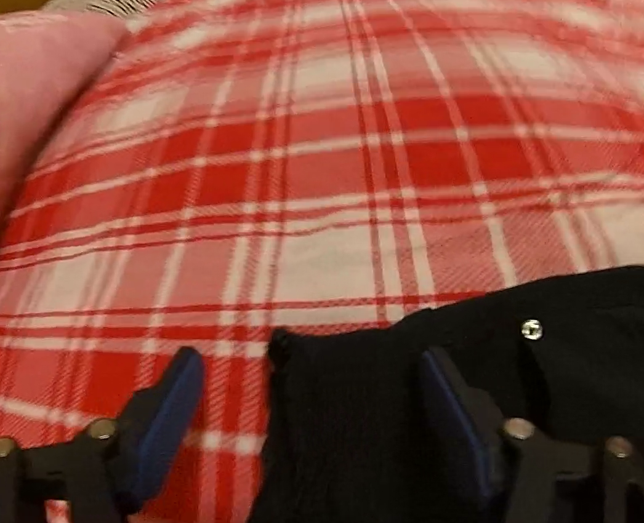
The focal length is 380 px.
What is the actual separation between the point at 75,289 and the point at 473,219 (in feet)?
0.734

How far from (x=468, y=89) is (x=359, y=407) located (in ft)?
0.725

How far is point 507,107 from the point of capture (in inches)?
8.64

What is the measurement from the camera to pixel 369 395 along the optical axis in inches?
5.19

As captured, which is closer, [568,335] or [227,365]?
[568,335]

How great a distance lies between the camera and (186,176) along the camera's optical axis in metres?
0.229

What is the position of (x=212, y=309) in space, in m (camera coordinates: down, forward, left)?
(0.022, 0.171, 0.050)

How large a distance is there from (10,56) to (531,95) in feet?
1.477

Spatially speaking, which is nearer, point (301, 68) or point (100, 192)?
point (100, 192)

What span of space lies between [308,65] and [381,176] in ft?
0.484

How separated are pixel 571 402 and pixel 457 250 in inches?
3.38

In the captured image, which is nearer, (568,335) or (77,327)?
(568,335)

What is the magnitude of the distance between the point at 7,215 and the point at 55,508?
0.865ft

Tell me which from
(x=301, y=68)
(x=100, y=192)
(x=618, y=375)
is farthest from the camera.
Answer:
(x=301, y=68)

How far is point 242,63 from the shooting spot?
30.8 centimetres

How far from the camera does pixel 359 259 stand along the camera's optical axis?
0.174m

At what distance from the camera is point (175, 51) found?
36.6 cm

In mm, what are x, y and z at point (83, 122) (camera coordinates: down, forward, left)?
(-141, 316, 241)

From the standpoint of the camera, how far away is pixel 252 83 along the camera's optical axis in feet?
0.926

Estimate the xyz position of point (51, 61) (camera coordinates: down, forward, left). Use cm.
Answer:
(-20.7, 28.0, 27.8)

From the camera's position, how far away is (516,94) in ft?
0.746

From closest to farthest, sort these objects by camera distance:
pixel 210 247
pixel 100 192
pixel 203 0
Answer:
1. pixel 210 247
2. pixel 100 192
3. pixel 203 0

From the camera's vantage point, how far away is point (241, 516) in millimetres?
117
